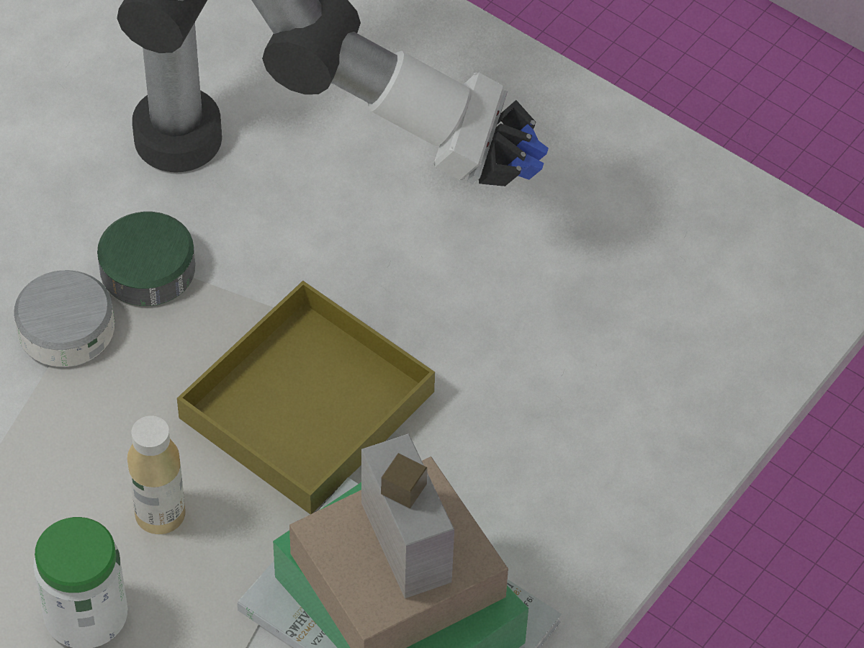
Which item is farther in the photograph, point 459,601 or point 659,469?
point 659,469

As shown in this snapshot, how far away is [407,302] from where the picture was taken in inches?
92.88

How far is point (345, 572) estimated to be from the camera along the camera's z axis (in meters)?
2.058

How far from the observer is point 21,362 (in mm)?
2313

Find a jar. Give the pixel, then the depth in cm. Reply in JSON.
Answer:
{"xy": [80, 582], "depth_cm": 206.5}

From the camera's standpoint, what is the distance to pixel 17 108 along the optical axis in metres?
2.479

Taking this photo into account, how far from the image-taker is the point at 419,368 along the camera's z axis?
2283 millimetres

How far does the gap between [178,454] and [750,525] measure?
130.4 centimetres

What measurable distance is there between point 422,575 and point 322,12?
493 millimetres

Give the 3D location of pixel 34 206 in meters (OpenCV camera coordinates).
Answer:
(-0.361, -0.107, 2.413)

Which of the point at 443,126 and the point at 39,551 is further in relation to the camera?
the point at 443,126

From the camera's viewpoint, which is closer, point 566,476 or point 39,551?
point 39,551

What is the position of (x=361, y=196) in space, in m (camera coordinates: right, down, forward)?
(-0.065, -0.116, 2.427)

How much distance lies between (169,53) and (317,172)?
0.196m

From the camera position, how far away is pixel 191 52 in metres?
2.343

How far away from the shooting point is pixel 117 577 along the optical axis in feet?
6.877

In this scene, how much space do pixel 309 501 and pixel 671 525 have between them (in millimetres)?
305

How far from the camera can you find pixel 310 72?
2.208 metres
